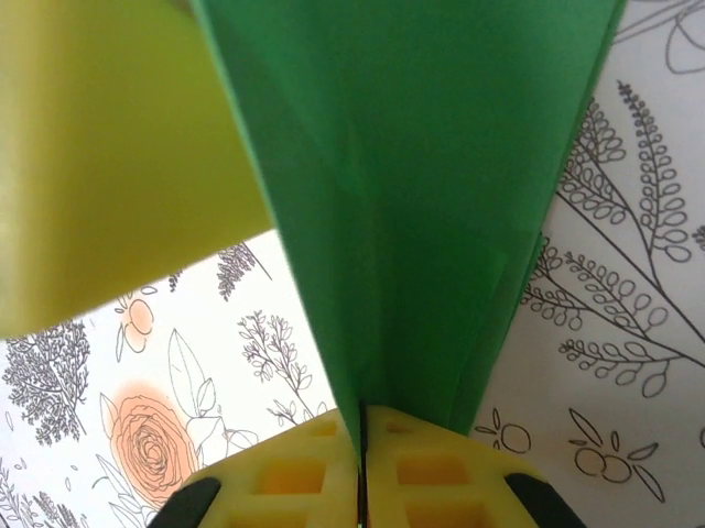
<question>Hey, which is nearer the camera, the spot at pixel (353, 367) or the spot at pixel (263, 417)?</question>
<answer>the spot at pixel (353, 367)</answer>
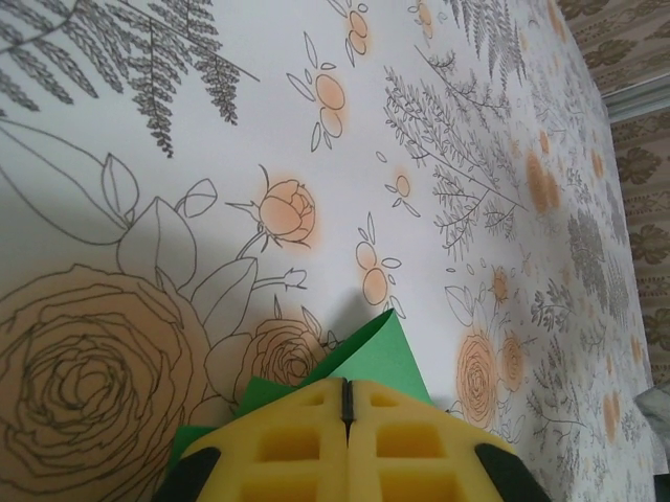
<question>Hey, which is nearer the camera, the spot at pixel (462, 379) or the spot at pixel (313, 281)?</question>
<answer>the spot at pixel (313, 281)</answer>
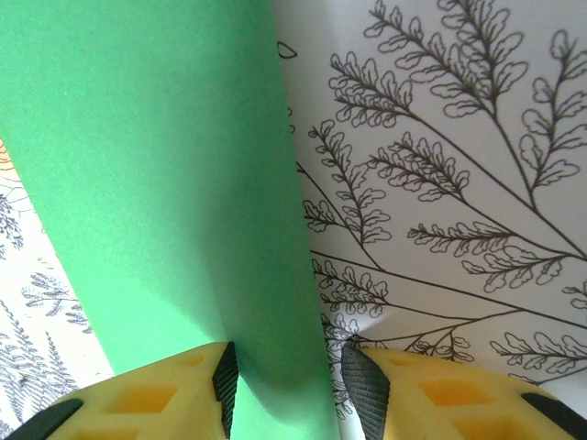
<question>Hey, which is nearer the camera, the spot at pixel (139, 300) or the spot at pixel (216, 413)?</question>
<answer>the spot at pixel (216, 413)</answer>
